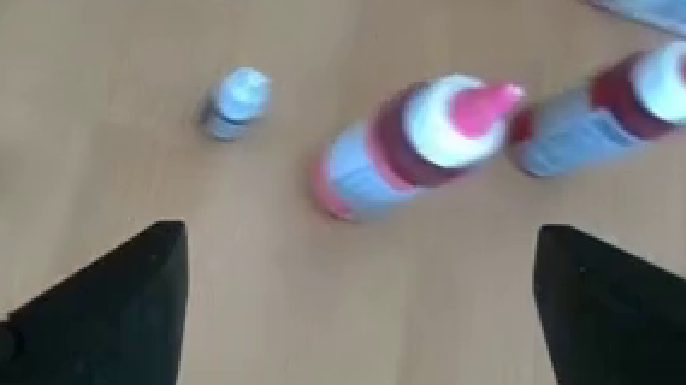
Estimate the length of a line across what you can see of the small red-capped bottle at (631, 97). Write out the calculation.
Actual span: about 3.2 cm
Opposite edges: (617, 64), (650, 141)
Span in pixels = sqrt((650 - 617)^2 + (141 - 64)^2) = 84 px
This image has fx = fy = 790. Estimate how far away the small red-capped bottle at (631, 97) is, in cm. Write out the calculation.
Distance from the camera = focal length * actual span / span in pixels = 790 * 3.2 / 84 = 30.1 cm
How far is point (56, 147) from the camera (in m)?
0.296
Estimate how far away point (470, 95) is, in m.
0.238
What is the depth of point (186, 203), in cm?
30.6
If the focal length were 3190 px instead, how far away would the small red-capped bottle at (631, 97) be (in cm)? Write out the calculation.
Distance from the camera = focal length * actual span / span in pixels = 3190 * 3.2 / 84 = 121.5 cm
